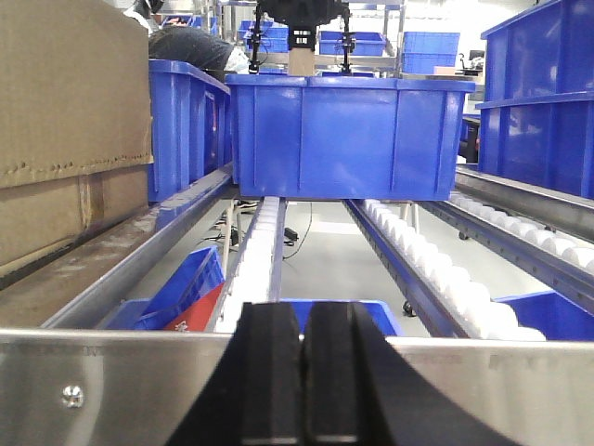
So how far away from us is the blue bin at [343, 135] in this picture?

Around 65.9 centimetres

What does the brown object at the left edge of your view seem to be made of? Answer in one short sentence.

It seems to be made of cardboard.

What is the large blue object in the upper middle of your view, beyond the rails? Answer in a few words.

A blue plastic bin

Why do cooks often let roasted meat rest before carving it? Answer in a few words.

So it keeps its juices

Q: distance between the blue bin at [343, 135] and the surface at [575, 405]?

Around 50.7 centimetres

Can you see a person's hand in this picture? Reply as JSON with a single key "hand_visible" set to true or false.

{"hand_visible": false}

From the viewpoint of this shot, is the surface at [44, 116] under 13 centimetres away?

No

